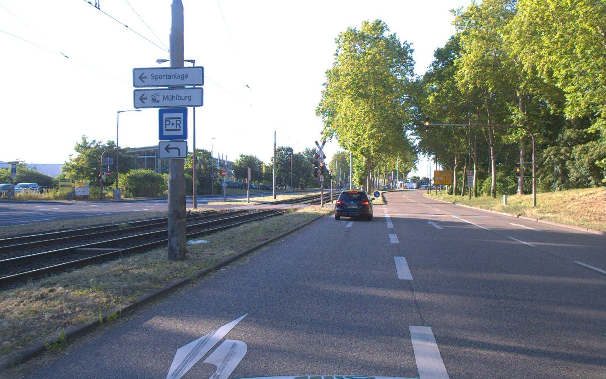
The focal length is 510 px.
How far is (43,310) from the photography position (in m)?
5.60

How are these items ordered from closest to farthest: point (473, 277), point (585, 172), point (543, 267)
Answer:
1. point (473, 277)
2. point (543, 267)
3. point (585, 172)

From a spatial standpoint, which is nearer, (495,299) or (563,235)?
(495,299)

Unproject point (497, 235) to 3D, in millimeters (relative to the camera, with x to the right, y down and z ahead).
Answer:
(6550, 1597, 17590)

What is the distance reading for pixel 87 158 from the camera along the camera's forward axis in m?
60.7

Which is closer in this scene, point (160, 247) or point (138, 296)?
point (138, 296)

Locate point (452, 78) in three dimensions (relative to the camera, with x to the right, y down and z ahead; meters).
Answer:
(15.49, -11.03, 54.61)

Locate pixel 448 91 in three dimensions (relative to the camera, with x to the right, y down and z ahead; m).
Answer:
(15.68, -10.08, 56.67)

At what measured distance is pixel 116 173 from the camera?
6225 centimetres

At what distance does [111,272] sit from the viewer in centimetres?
794

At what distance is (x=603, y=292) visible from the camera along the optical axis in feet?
25.8

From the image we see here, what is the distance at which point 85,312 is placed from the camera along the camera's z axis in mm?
5676

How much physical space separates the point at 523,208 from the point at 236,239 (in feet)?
83.5

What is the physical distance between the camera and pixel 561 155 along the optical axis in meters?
44.4

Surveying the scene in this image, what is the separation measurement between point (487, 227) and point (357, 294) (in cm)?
1498

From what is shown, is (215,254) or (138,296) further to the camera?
(215,254)

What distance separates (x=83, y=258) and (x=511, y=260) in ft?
32.1

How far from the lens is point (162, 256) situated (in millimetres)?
10590

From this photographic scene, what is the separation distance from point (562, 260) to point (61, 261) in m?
11.1

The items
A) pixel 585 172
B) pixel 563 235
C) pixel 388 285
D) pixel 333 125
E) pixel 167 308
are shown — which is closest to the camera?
pixel 167 308

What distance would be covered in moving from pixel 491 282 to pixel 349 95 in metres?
48.0

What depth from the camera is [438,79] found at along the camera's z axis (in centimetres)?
5608

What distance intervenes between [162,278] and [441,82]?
187 feet
